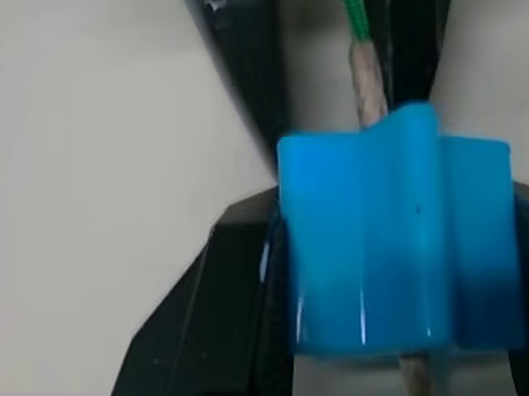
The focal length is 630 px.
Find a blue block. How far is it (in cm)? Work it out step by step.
Position in the image: (401, 240)
Edge pixels: (390, 114), (410, 353)
Size in the image = √((410 − 390)² + (353 − 114)²) = 240 px
Physical size ≈ 3.1 cm
Distance from the camera = focal length × physical size / size in the image = 630 × 3.1 / 240 = 8.1 cm
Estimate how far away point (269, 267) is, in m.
0.072
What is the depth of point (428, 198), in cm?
7.8
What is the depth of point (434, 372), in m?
0.093
